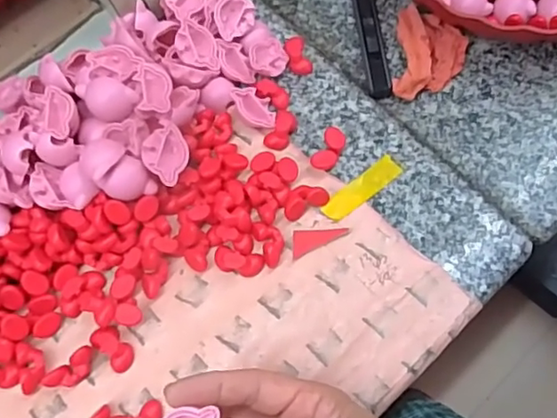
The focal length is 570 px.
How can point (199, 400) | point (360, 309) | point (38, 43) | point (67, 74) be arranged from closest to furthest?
point (199, 400), point (360, 309), point (67, 74), point (38, 43)

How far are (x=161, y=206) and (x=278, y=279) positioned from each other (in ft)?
0.300

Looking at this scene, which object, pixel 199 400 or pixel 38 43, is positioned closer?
pixel 199 400

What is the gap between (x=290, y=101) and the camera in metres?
0.421

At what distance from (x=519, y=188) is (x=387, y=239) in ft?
0.334

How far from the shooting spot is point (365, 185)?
38.8 cm

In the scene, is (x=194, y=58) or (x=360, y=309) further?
(x=194, y=58)

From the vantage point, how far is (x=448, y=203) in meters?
0.377

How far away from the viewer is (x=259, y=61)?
418 millimetres

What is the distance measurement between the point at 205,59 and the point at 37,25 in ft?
0.452

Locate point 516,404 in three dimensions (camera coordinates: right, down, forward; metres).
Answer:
(0.444, 0.361, 1.016)

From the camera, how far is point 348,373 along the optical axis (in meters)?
0.344

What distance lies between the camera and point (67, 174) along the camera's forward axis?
0.378 m

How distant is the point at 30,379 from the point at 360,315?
20.0 centimetres

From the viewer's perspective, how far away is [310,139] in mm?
409

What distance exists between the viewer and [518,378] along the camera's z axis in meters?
1.022

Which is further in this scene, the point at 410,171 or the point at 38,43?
the point at 38,43

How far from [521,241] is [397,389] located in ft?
0.414

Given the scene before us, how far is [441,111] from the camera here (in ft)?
1.345

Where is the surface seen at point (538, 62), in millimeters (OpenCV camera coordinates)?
(199, -111, 414)

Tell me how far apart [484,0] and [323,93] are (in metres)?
0.136

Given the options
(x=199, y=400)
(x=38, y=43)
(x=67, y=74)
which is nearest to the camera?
(x=199, y=400)

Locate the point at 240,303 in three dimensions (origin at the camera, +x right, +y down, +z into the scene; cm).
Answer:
(-2.2, 6.0, 36.6)
